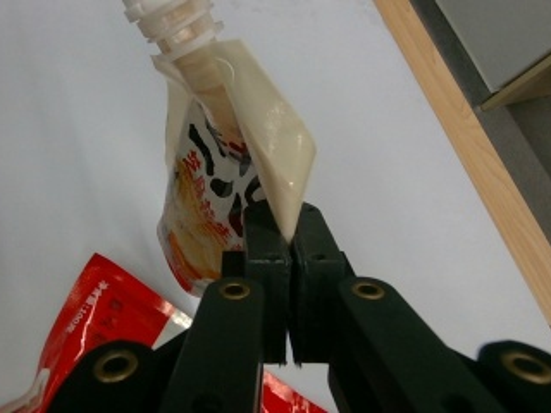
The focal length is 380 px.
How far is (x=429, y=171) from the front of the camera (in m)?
0.393

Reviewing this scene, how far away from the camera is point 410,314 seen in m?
0.066

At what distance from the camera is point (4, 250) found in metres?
0.235

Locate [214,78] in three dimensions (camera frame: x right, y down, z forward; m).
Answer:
(-0.015, -0.032, 0.091)

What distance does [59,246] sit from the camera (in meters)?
0.248

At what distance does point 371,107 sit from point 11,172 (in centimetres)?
33.3

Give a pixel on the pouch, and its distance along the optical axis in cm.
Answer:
[226,172], 11.3 cm

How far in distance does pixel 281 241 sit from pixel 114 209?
0.719ft

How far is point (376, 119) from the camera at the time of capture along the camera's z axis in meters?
0.395

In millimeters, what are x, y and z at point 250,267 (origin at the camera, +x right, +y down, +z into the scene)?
(-5, 13, 79)

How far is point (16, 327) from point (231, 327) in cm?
23.3

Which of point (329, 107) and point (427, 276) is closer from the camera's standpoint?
point (427, 276)

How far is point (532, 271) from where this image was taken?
0.419 metres

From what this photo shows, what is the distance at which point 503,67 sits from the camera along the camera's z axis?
52.99 inches

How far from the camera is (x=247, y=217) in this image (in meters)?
0.100

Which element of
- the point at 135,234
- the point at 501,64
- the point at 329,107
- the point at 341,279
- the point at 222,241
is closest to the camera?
the point at 341,279

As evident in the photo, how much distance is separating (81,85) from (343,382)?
0.313 m

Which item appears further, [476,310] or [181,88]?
[476,310]
